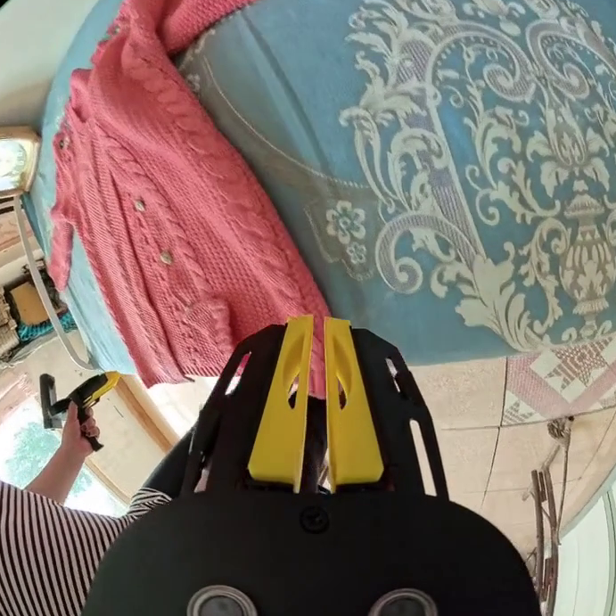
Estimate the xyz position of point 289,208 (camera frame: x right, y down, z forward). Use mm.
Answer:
(-17, -89, 215)

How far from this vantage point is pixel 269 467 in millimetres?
58

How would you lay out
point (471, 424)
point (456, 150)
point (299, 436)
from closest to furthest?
point (299, 436) < point (456, 150) < point (471, 424)

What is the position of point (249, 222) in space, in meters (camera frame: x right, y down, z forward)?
(-0.051, -0.074, 0.207)

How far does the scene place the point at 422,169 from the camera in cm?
15.7

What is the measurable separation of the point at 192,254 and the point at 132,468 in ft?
11.11

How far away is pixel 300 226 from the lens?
0.22 m

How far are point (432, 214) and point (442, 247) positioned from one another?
2.6 centimetres

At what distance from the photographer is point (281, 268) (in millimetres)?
209

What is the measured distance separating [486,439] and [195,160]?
1234 millimetres

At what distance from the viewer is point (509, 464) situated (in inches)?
30.81

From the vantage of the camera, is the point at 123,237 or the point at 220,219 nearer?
the point at 220,219

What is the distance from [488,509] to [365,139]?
1.92 meters

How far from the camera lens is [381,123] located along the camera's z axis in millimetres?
155

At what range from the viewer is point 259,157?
20.5 cm

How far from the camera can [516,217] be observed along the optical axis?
0.447ft

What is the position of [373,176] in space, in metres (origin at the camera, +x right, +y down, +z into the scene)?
(0.049, -0.103, 0.176)

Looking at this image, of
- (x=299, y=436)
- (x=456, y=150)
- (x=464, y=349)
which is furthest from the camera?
(x=464, y=349)

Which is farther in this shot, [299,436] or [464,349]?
[464,349]

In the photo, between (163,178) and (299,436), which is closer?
(299,436)

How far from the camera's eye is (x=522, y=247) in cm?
14.2

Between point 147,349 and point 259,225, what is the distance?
1.236 ft

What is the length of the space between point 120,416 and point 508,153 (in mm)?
3413
